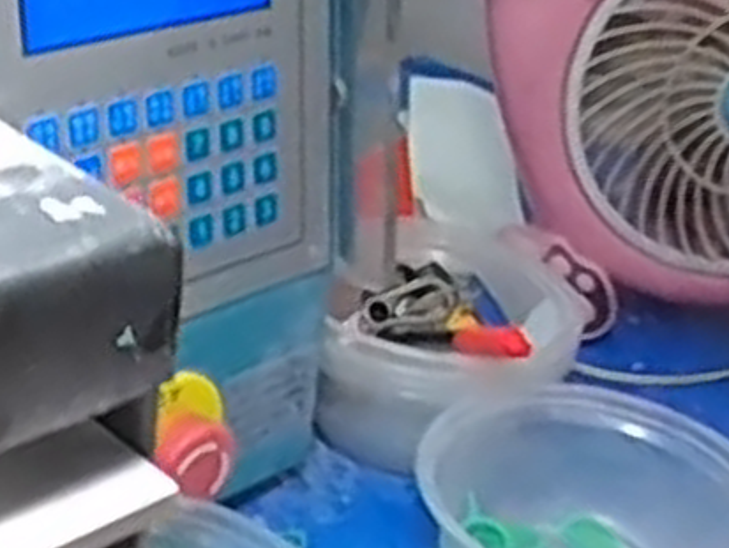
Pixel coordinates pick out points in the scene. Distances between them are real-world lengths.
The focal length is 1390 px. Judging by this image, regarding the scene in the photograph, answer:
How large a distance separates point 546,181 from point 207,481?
11.37 inches

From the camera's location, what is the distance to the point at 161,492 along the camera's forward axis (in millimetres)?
248

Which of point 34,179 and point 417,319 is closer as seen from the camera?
point 34,179

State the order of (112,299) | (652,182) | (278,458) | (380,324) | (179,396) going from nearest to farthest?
(112,299) → (179,396) → (278,458) → (380,324) → (652,182)

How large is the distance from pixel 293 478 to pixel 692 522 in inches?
6.61

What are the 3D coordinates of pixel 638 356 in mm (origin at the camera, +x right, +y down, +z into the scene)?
(140, 43, 739)

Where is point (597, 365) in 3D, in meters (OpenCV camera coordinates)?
(0.120, 0.047, 0.739)

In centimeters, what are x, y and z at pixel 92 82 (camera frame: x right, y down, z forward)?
(-8.8, -6.2, 44.5)

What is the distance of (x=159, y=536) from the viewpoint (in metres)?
0.488

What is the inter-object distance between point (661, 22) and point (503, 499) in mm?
252

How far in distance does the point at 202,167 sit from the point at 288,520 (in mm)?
172

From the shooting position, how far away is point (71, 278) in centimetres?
22.0

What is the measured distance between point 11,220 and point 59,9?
0.218 meters

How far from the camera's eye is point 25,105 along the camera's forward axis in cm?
42.6

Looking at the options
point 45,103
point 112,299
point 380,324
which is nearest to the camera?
point 112,299

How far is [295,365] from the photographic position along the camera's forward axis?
0.570 metres

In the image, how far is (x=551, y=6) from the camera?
692 millimetres

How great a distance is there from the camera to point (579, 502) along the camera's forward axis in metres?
0.598

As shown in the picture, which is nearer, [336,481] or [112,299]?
[112,299]

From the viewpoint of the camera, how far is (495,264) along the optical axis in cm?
66.7

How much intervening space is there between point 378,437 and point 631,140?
0.224 m

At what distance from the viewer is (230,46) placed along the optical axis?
48.9 cm
